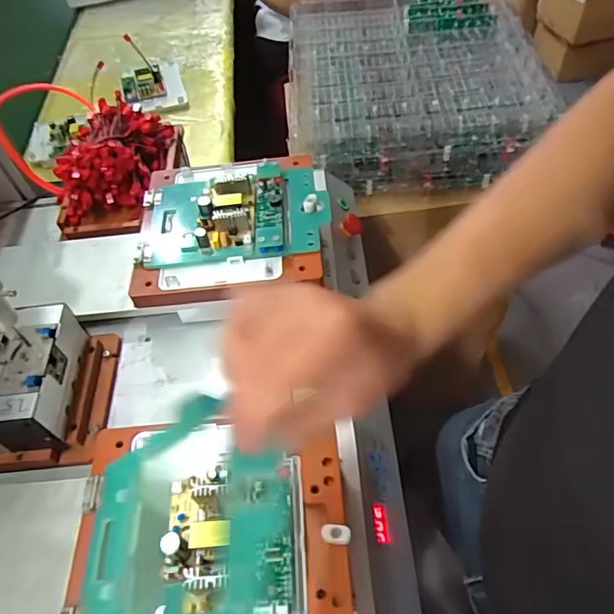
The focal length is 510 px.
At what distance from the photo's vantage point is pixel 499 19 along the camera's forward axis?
0.841 m

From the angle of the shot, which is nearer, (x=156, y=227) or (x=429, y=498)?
(x=156, y=227)

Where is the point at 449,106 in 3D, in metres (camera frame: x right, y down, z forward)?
(0.210, -0.294, 0.749)

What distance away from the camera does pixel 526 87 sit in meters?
0.743

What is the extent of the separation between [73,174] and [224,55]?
694 mm

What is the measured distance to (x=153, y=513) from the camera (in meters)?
0.387

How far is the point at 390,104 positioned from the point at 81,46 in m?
0.826

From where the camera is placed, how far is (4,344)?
0.460 metres

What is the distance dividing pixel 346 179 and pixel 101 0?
0.988 meters

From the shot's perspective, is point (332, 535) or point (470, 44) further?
point (470, 44)

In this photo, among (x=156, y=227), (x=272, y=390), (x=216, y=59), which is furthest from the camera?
(x=216, y=59)

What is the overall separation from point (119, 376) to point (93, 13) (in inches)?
44.42

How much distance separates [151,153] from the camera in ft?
2.293

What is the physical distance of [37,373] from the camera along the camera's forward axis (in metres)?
0.445

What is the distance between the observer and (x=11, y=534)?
1.391ft

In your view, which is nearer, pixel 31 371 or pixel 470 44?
pixel 31 371

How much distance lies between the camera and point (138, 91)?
1.068m

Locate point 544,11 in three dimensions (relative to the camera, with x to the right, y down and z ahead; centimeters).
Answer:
(101.3, -126.4, 218.0)

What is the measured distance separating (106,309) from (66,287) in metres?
0.070

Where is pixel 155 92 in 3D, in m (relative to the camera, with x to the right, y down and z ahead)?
(-0.321, -0.455, 1.082)

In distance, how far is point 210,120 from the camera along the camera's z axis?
1.032 metres

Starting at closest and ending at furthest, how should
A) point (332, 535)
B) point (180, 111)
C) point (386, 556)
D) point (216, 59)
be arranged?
point (332, 535) → point (386, 556) → point (180, 111) → point (216, 59)

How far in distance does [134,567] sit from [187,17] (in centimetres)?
133.0
